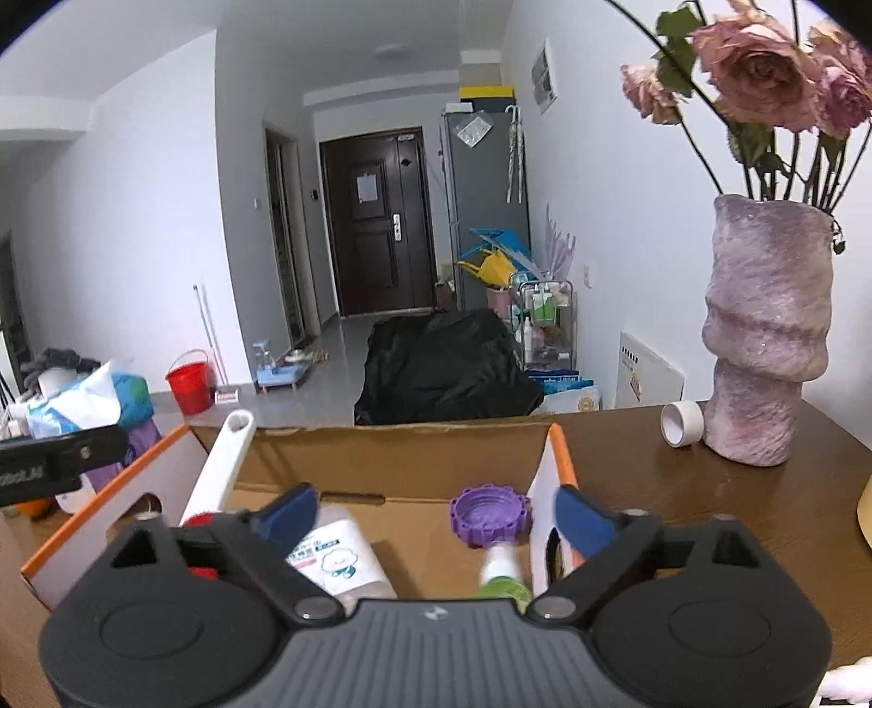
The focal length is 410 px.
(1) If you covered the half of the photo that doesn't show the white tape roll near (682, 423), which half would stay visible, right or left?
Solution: right
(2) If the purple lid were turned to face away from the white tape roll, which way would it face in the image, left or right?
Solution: left
